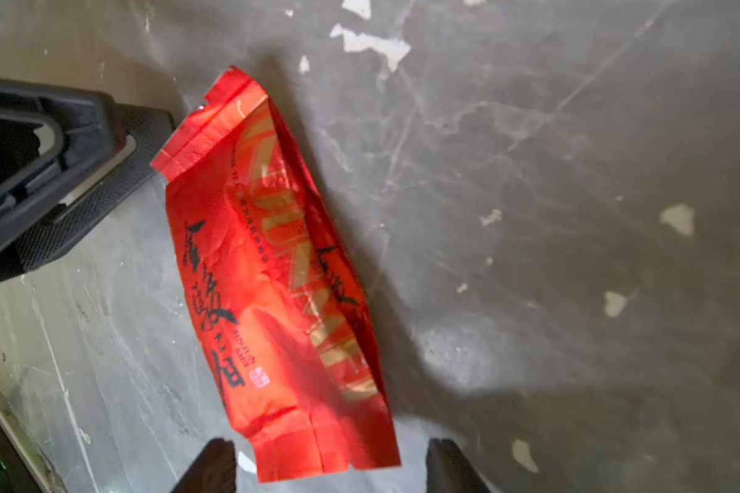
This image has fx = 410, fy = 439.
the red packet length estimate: 10.5 cm.
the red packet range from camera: 11.3 cm.
